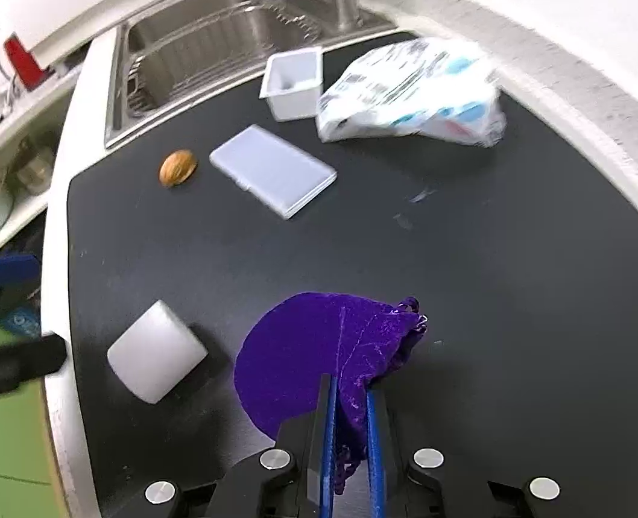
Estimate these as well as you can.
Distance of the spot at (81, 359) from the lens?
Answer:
around 23cm
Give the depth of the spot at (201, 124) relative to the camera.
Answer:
around 36cm
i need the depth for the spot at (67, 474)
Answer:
around 19cm
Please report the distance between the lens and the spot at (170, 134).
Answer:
around 36cm
